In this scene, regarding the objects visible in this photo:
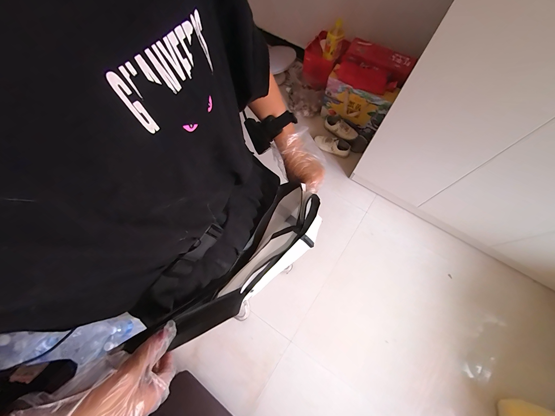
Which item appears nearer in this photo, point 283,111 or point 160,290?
point 160,290

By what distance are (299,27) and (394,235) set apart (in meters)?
1.277

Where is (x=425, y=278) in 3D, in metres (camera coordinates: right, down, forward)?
(0.729, 0.346, 1.208)

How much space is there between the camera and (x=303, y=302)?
1180 millimetres

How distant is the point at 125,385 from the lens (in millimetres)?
244

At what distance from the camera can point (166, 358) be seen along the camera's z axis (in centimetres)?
31.9

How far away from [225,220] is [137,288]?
5.30 inches

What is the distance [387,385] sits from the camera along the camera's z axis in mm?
1079

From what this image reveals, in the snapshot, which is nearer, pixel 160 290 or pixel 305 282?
pixel 160 290

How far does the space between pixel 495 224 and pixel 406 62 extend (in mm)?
802

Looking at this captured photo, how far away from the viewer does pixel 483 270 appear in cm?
117.9

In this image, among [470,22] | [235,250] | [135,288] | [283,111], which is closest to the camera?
[135,288]

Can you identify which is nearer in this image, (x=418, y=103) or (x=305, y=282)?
(x=418, y=103)

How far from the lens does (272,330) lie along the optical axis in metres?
1.147

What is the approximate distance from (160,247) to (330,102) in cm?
136.0

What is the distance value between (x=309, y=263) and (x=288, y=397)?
1.900 ft

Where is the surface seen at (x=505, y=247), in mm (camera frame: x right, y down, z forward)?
(1001, 176, 1079)

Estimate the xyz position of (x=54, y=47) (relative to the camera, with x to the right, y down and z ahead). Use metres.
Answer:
(-0.160, -0.115, 0.176)

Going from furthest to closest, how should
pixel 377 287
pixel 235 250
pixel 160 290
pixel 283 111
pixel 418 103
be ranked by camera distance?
pixel 377 287 > pixel 418 103 > pixel 283 111 > pixel 235 250 > pixel 160 290

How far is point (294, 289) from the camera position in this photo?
1.201 m

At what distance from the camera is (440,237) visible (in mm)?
1237

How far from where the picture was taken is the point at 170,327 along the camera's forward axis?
302mm

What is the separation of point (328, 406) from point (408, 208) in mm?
987
